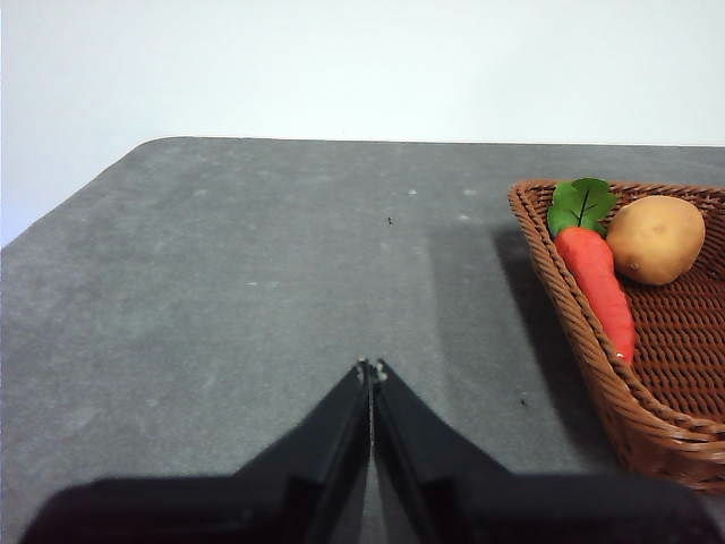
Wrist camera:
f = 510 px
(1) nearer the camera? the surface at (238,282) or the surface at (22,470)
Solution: The surface at (22,470)
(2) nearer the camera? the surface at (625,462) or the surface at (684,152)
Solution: The surface at (625,462)
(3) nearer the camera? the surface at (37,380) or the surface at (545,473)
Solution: The surface at (545,473)
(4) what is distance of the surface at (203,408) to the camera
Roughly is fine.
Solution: 29 centimetres
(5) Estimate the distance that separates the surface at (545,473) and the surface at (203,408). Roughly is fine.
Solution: 19 centimetres
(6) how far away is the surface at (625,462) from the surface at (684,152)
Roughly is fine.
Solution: 62 centimetres
